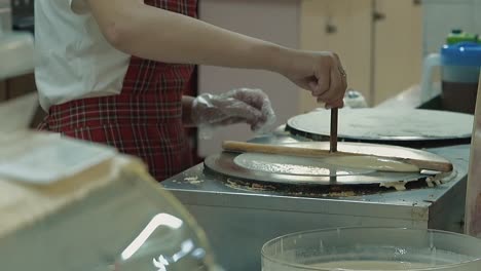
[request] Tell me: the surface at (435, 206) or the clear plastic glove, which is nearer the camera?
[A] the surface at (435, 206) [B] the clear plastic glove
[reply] A
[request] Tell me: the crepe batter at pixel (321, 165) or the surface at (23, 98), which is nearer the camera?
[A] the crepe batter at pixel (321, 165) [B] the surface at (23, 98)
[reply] B
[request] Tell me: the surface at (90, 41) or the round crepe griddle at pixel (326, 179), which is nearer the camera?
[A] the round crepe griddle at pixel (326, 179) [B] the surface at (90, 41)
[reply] A
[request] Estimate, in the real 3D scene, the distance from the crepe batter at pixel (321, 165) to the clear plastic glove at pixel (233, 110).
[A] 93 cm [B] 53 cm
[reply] B
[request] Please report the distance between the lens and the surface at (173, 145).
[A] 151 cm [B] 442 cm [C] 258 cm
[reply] C
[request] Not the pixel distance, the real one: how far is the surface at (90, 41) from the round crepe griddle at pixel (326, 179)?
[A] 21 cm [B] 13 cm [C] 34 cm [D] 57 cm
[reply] D
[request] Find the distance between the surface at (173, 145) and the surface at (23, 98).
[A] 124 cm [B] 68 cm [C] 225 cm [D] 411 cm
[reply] A
